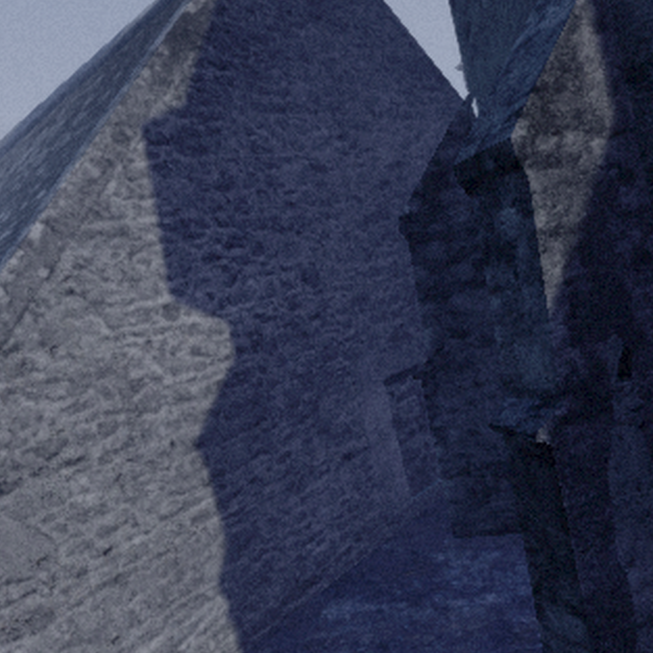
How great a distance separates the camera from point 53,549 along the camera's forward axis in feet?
17.8

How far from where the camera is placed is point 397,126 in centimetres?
1068

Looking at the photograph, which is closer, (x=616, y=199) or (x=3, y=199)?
(x=616, y=199)

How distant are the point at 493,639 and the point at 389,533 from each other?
307cm

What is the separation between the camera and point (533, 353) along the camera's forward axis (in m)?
4.60

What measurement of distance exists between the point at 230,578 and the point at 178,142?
467 cm

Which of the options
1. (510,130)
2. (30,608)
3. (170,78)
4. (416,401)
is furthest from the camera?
(416,401)

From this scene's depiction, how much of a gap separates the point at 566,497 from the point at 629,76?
289 cm

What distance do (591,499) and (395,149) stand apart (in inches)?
286

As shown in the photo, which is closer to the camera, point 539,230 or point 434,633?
point 539,230

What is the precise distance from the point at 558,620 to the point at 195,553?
11.4 ft

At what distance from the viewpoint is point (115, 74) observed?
9.60m

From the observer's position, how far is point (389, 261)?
10070 mm

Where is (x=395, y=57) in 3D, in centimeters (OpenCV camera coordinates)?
(107, -427, 1088)

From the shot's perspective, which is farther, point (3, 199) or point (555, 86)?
point (3, 199)

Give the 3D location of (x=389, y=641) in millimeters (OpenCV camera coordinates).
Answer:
(595, 3072, 6413)

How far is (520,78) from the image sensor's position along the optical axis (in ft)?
15.5

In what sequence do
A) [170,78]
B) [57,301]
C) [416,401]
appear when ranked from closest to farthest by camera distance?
[57,301]
[170,78]
[416,401]

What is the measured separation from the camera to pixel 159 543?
6.22 metres

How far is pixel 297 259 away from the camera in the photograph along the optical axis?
8461mm

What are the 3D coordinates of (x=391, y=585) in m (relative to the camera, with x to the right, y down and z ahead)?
(0.73, 2.98, 7.61)

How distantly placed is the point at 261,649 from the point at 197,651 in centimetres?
75

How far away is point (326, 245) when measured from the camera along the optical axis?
354 inches
